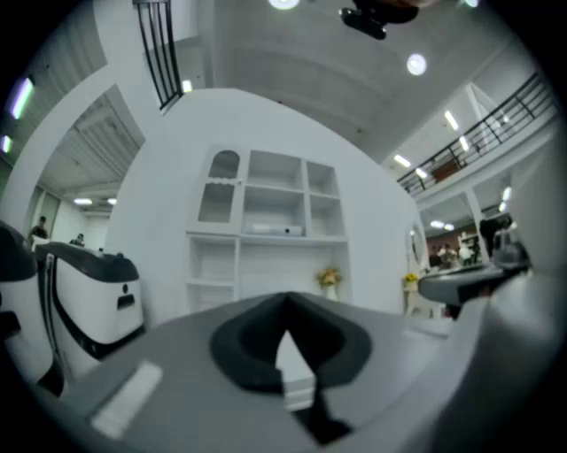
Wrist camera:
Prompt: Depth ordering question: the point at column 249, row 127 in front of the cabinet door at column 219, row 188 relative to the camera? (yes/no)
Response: No

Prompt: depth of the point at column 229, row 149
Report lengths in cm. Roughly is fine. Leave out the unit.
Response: 79

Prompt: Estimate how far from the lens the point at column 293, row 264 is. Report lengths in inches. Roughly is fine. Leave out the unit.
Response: 36

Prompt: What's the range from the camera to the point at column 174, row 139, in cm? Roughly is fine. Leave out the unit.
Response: 97

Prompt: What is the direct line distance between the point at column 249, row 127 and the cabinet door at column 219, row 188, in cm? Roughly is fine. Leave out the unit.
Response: 99

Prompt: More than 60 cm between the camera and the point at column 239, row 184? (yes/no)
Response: Yes

